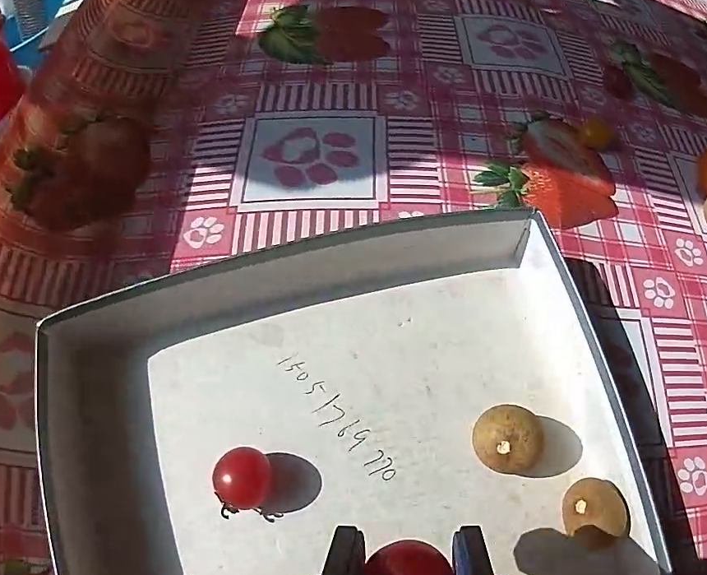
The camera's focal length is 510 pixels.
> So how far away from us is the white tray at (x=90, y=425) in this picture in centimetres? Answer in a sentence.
The white tray at (x=90, y=425) has a depth from the camera of 18.6 centimetres.
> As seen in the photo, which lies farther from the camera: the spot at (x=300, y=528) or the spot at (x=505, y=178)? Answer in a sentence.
Of the spot at (x=300, y=528) and the spot at (x=505, y=178), the one with the larger depth is the spot at (x=505, y=178).
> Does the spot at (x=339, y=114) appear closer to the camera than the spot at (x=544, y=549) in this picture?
no
